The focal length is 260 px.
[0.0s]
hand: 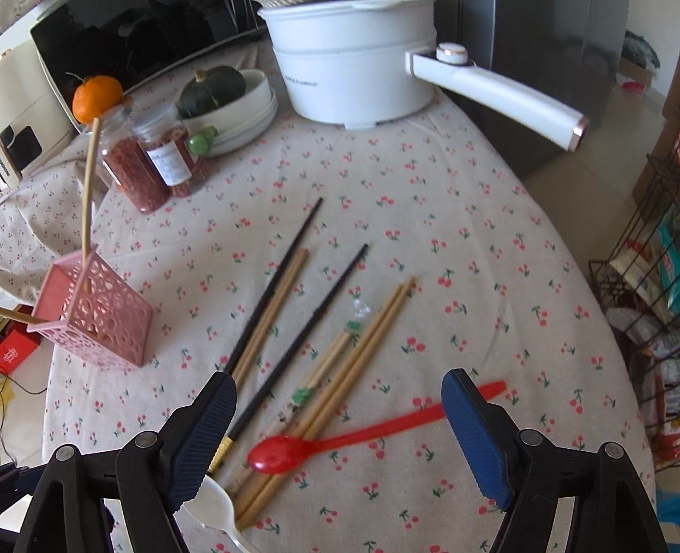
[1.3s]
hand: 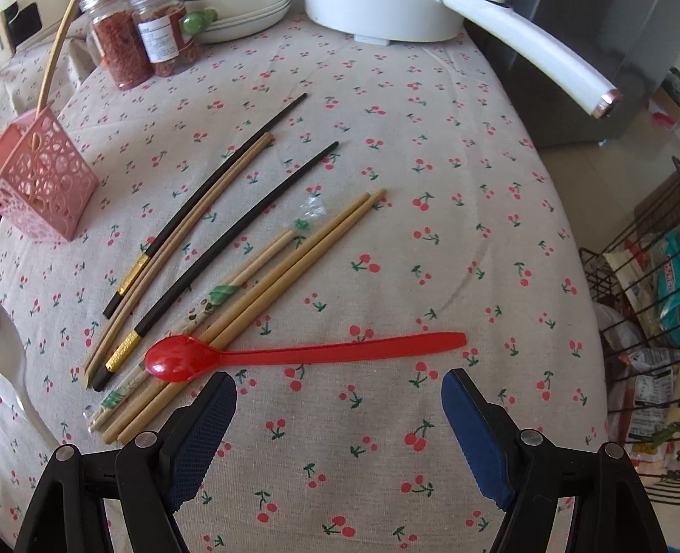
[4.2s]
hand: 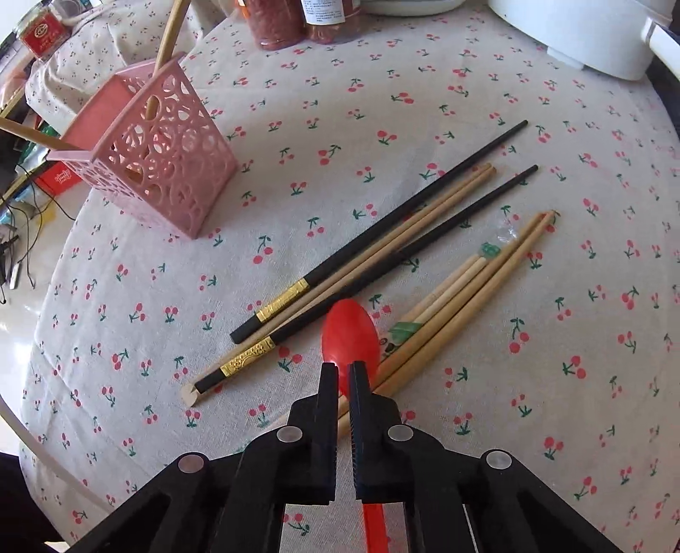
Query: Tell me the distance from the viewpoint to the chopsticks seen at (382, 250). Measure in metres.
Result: 0.168m
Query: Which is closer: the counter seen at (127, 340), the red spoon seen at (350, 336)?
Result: the red spoon
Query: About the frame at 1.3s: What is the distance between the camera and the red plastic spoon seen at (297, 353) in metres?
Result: 0.170m
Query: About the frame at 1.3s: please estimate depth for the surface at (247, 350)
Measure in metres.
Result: 0.171m
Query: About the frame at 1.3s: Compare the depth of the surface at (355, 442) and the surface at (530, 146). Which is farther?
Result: the surface at (530, 146)
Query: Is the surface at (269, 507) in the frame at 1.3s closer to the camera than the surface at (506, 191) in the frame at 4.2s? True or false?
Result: true
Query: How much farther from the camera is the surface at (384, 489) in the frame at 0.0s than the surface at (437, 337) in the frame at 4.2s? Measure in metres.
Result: 0.027m
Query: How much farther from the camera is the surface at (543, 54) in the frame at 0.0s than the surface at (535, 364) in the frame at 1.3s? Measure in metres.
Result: 0.227m
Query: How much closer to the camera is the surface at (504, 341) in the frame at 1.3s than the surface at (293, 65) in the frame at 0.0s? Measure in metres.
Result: 0.145m
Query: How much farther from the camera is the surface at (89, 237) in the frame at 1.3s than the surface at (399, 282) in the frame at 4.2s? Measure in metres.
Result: 0.029m
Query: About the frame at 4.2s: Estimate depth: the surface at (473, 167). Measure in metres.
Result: 0.180m
